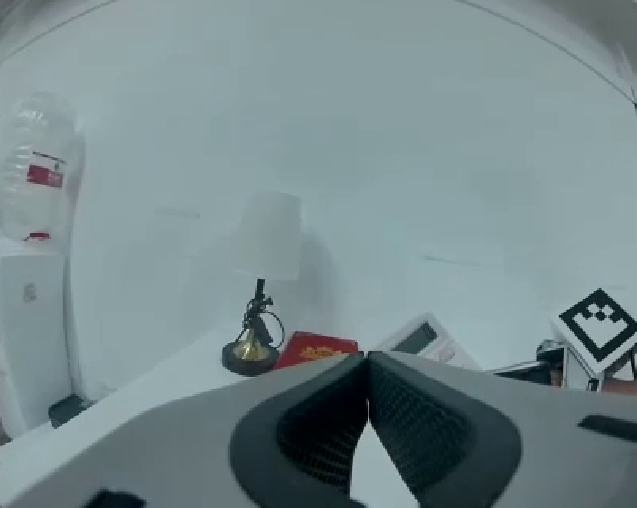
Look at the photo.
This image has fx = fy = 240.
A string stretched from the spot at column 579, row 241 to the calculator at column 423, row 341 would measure 0.901 meters.
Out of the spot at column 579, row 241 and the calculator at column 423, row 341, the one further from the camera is the spot at column 579, row 241.
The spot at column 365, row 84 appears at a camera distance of 0.627 meters.
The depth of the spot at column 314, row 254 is 0.642 meters.
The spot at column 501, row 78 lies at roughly 0.582 meters from the camera.
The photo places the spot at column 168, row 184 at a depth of 0.682 meters.
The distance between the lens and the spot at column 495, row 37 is 0.578 meters.
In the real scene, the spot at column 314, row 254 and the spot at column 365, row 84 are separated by 0.542 meters, point to point.
